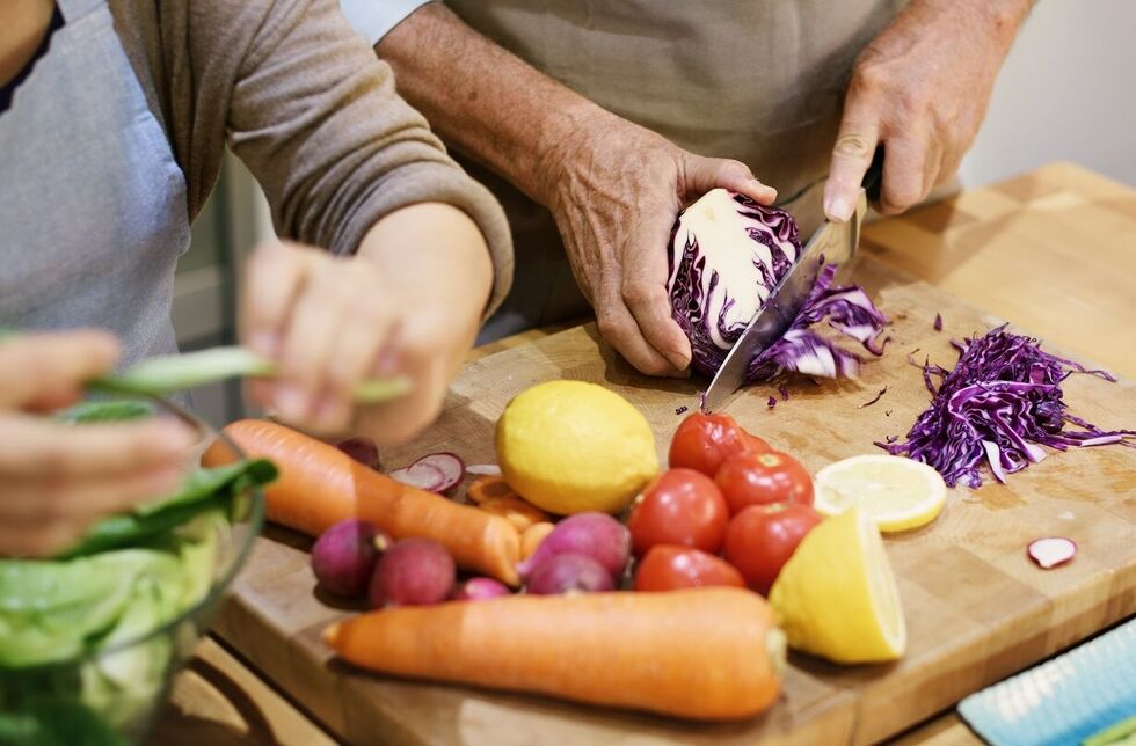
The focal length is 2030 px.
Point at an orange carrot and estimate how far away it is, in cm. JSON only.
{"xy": [588, 650], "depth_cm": 80.5}
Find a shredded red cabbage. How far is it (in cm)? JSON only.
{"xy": [998, 410], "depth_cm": 103.7}
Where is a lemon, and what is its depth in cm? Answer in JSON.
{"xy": [575, 448], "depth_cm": 90.5}
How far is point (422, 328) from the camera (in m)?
0.731
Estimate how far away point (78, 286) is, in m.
0.942
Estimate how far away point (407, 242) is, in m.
0.877
